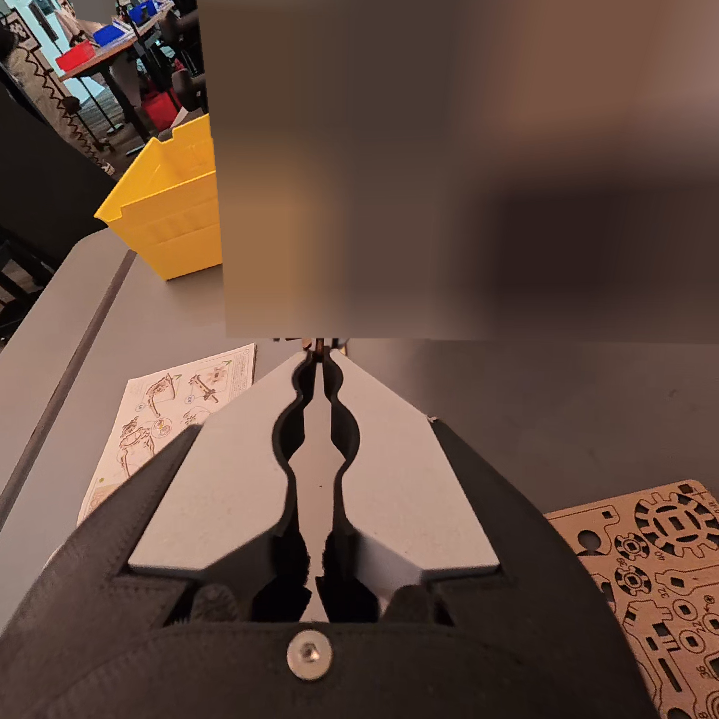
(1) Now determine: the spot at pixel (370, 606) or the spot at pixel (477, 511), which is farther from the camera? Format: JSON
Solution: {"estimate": "spot at pixel (370, 606)"}
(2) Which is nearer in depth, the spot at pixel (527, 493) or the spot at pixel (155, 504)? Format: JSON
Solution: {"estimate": "spot at pixel (155, 504)"}
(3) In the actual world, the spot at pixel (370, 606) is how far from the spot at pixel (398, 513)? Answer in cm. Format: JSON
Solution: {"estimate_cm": 15}
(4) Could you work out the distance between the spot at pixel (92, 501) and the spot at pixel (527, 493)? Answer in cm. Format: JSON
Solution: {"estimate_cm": 31}
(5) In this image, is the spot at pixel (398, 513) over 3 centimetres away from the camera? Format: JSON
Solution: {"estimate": true}
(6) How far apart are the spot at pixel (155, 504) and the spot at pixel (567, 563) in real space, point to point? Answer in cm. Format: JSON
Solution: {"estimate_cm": 7}
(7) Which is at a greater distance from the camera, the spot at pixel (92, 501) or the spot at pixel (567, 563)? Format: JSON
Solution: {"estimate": "spot at pixel (92, 501)"}
